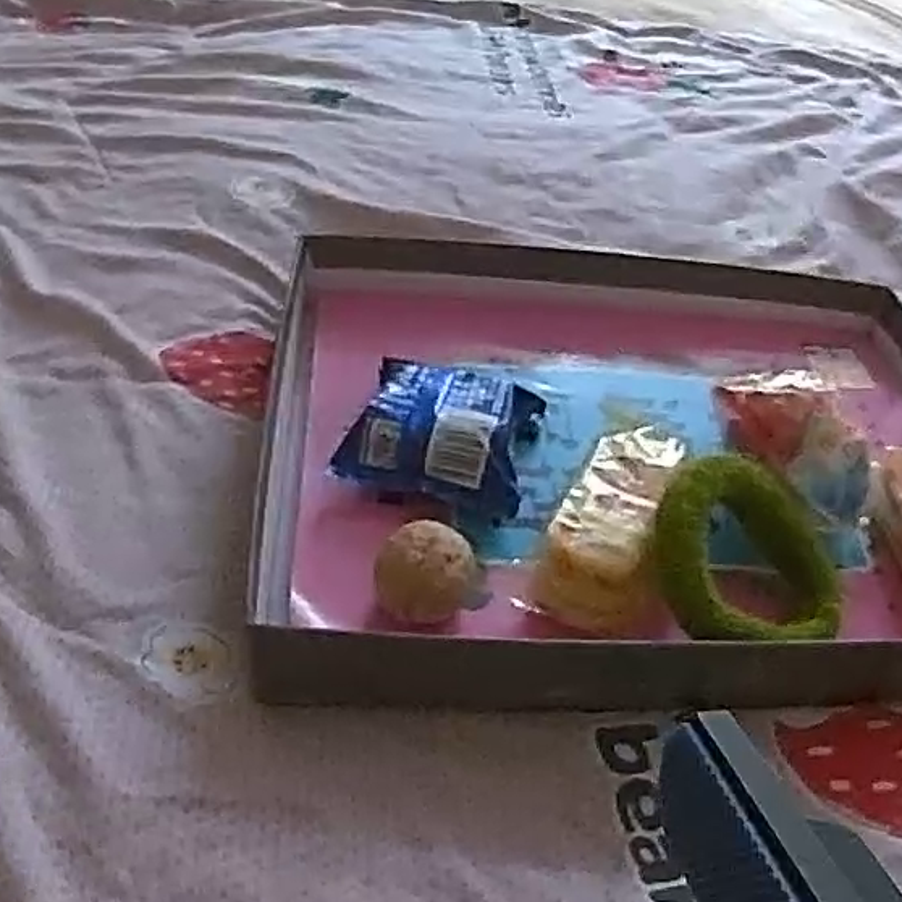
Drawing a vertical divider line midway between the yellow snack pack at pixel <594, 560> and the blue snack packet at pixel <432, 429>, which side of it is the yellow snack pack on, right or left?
Right.
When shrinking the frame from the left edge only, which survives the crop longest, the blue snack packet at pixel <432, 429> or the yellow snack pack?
The yellow snack pack.
